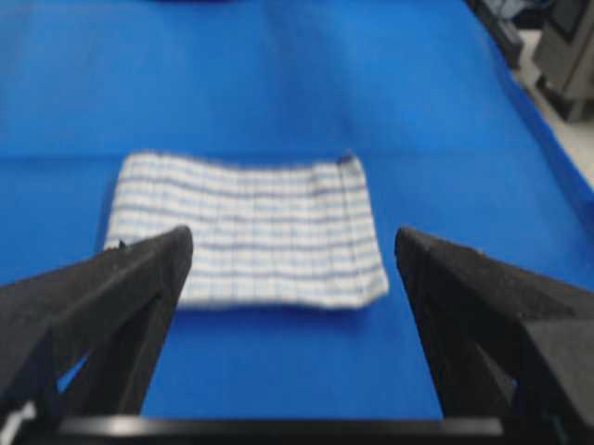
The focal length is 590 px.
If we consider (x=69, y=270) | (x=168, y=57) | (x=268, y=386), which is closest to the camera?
(x=69, y=270)

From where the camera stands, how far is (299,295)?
0.375 metres

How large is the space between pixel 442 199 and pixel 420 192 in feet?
0.057

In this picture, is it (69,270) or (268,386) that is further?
(268,386)

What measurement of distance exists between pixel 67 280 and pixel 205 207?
0.317 metres

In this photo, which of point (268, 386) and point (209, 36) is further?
point (209, 36)

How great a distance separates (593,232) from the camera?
444 millimetres

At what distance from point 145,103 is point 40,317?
454 mm

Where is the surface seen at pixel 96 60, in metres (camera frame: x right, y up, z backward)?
(-0.183, 0.152, -0.565)

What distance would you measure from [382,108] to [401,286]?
20.8 cm

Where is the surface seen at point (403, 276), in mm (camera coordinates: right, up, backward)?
(31, -15, -158)

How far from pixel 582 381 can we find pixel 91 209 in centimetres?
38.8

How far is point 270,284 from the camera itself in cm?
38.0

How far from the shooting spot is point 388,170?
481mm

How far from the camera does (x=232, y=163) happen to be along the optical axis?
47.3cm

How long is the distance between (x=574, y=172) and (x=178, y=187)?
1.033 feet

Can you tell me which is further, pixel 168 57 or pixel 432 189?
pixel 168 57

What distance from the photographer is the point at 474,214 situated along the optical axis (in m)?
0.449

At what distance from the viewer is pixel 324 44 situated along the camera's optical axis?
2.027 feet

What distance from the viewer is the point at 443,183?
47.3 centimetres

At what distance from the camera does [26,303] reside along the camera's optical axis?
0.100m

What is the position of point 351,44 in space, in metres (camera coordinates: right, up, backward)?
(0.068, 0.185, -0.623)

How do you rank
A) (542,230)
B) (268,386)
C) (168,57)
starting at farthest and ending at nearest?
1. (168,57)
2. (542,230)
3. (268,386)
